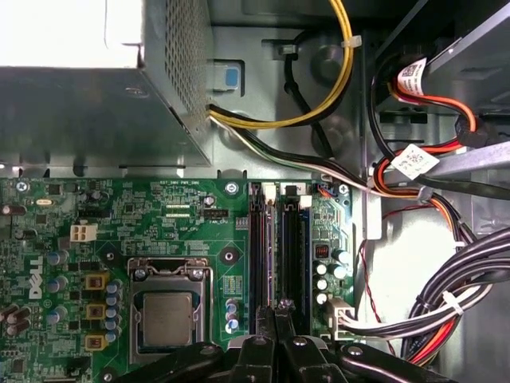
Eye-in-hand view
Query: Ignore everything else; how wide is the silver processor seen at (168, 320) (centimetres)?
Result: 3.1
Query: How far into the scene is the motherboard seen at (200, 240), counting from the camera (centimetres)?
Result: 20.3
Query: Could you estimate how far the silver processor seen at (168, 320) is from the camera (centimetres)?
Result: 19.4
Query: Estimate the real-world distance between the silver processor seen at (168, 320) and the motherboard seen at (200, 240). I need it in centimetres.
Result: 5.2
